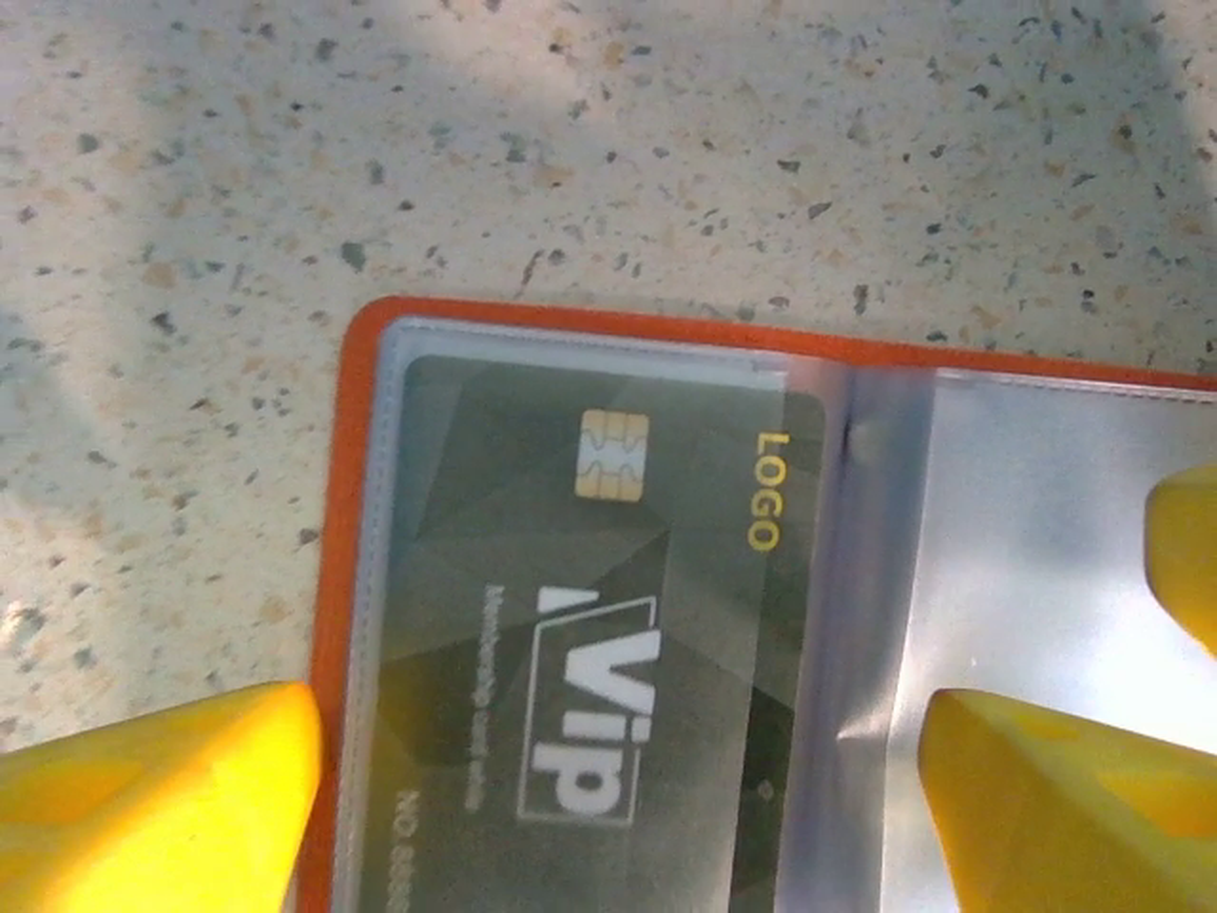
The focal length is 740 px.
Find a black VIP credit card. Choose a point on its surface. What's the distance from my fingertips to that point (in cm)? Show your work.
Where the fingertips would meet: at (618, 727), depth ≈ 9.3 cm
Black VIP credit card: at (601, 531), depth ≈ 9.7 cm
Forward = object depth − fingertip depth = 9.7 − 9.3 = 0.4 cm
Right of the fingertips ≈ -0.2 cm
Down from the fingertips ≈ -2.4 cm
Total distance = √(forward² + right² + down²) = √(0.4² + (-0.2)² + (-2.4)²) = 2.4 cm
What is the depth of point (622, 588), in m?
0.098
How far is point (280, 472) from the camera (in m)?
0.104
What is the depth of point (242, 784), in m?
0.076
